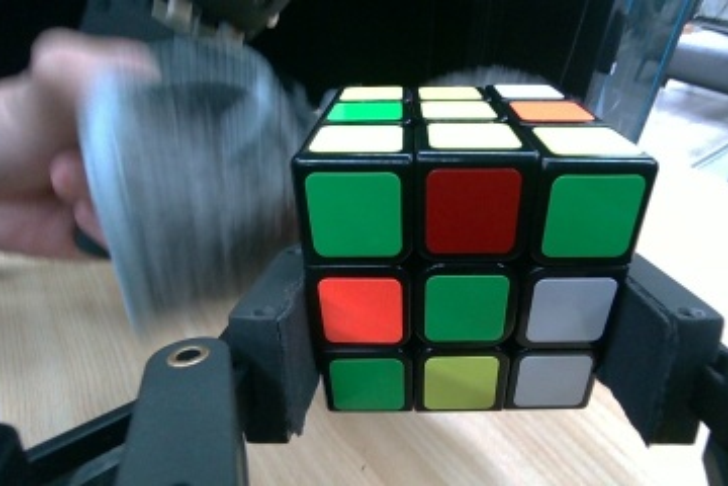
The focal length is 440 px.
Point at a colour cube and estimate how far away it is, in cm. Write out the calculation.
Position in the image: (474, 189)
Endpoints: (304, 248), (633, 248)
Size in pixels = 633 - 304 = 329 px
Actual size ≈ 5.7 cm
Distance from the camera = focal length × actual size / size in pixels = 440 × 5.7 / 329 = 7.6 cm
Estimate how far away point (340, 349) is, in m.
0.085
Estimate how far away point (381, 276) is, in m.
0.077
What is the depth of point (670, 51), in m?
1.684
